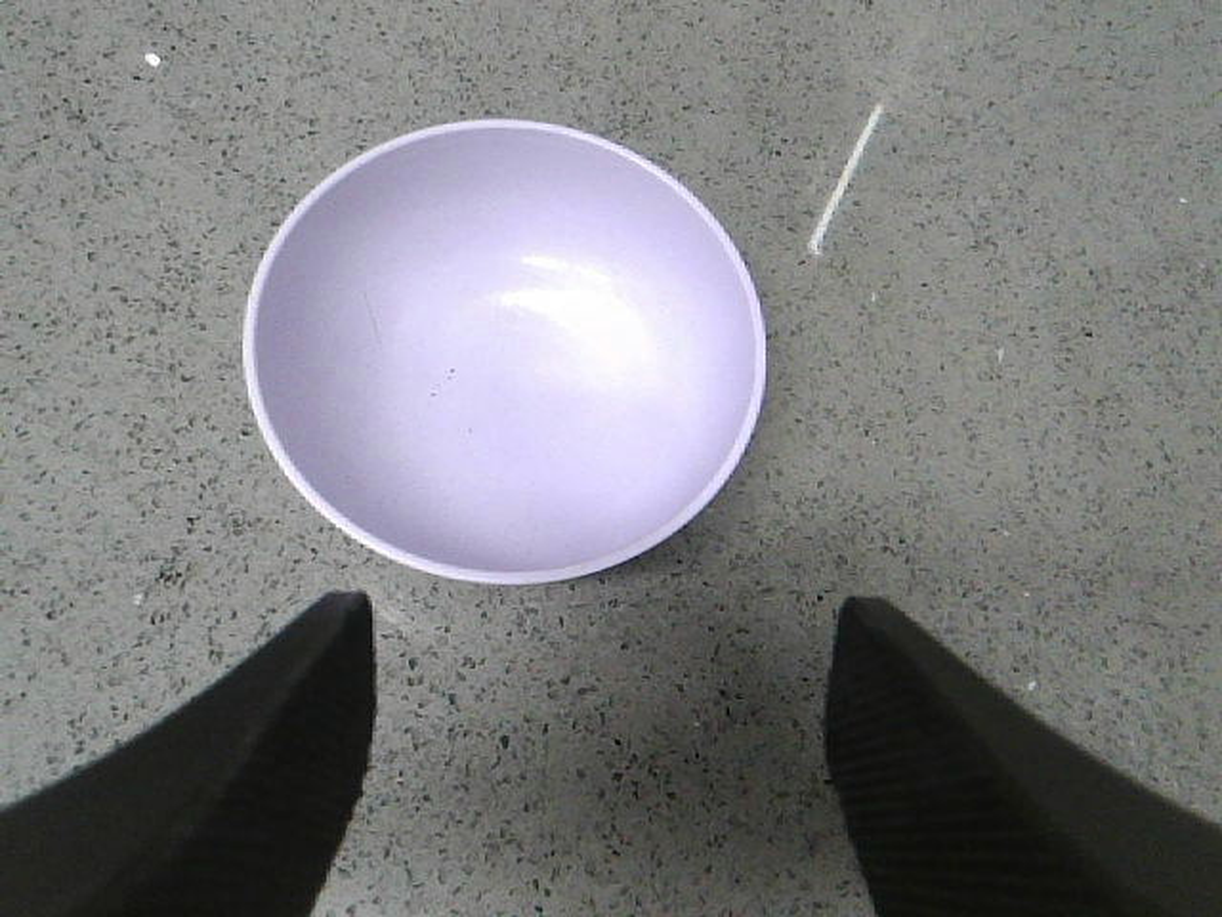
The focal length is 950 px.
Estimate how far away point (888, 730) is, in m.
0.100
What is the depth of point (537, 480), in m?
0.279
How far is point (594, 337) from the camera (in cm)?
29.6
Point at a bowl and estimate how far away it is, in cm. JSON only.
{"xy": [503, 344], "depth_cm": 29.5}
